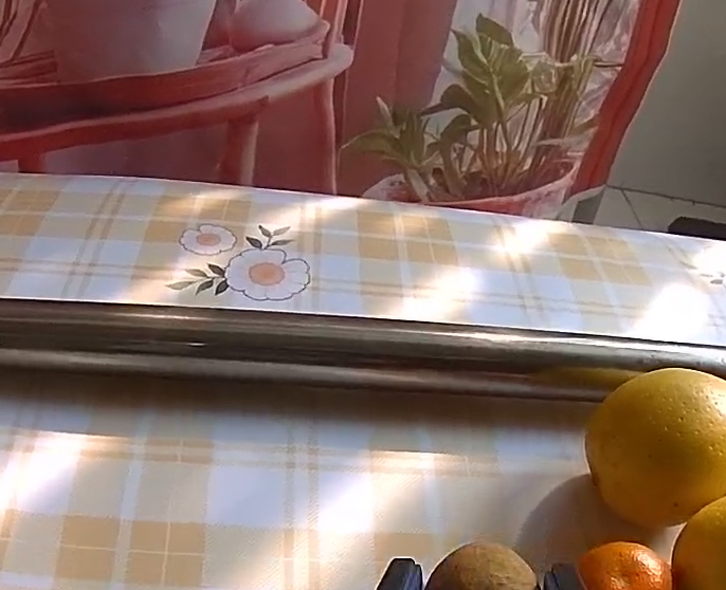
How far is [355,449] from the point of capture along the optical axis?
283 millimetres

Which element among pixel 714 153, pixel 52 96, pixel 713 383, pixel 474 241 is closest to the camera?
pixel 713 383

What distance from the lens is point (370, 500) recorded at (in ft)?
0.872

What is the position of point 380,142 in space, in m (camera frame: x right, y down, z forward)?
(0.015, -0.155, 0.793)

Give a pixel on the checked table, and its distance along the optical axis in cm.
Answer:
(70, 502), 24.9 cm

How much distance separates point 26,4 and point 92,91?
0.090 m

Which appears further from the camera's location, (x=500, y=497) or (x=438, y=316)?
(x=438, y=316)

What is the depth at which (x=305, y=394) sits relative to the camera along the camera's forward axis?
30.2 centimetres

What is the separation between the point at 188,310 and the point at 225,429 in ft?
0.152

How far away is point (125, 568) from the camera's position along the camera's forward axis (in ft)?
0.761

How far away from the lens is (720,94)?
4.405 ft

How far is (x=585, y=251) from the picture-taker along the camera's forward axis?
417 mm

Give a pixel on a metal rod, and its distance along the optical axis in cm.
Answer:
[282,344], 28.9 cm

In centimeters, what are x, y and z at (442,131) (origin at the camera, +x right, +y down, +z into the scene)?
(8.1, -17.4, 82.9)

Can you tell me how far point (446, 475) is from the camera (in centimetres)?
27.8

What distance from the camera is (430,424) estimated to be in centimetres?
29.7

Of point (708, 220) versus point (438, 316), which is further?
point (708, 220)

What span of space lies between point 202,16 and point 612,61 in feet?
1.757

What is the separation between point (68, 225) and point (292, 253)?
0.115m
